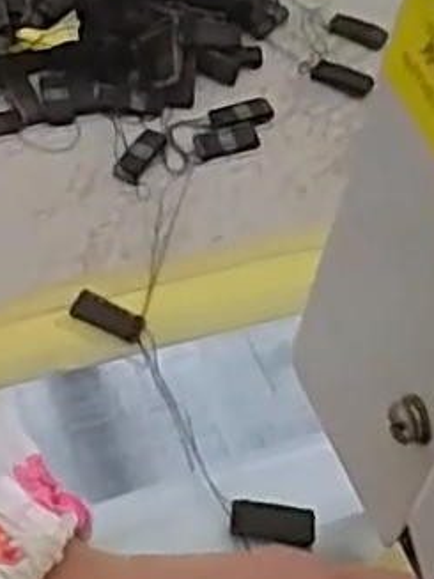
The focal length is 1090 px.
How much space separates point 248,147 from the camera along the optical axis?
15.88 inches

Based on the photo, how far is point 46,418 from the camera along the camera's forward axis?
1.089ft

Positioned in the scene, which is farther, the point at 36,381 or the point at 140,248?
the point at 140,248

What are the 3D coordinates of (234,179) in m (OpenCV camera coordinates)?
(0.006, -0.040, 0.393)

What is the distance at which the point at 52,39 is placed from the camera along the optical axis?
40.6 cm

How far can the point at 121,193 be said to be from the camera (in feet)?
1.258

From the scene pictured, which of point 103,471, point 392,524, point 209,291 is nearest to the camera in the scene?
point 392,524

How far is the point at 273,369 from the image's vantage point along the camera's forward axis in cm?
34.7

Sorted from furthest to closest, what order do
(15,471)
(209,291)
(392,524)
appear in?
(209,291) > (15,471) > (392,524)

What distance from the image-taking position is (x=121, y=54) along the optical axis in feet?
1.339

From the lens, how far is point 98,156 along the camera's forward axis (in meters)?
0.390

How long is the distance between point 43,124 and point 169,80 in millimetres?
51

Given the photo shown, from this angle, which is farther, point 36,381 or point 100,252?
point 100,252

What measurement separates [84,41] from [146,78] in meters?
0.027

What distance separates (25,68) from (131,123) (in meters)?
0.047

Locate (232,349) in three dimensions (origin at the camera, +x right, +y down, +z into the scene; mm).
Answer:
(5, 19, 348)

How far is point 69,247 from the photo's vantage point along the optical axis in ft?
1.213

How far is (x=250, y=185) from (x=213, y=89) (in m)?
0.049

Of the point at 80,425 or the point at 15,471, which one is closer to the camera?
the point at 15,471

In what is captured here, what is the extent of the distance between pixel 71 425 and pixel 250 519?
2.40 inches

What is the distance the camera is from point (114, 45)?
40.7 centimetres

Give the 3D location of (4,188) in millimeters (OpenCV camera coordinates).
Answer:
(-75, -36, 382)

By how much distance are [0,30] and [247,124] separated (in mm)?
100
